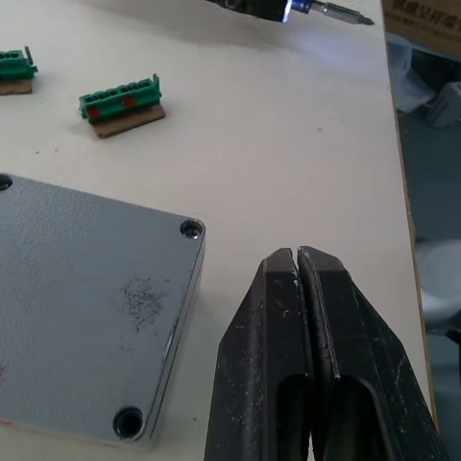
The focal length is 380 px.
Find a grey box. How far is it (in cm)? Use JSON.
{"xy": [74, 283], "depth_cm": 11.7}
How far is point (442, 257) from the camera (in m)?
0.358
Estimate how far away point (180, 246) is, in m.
0.131
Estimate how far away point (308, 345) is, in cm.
6.4
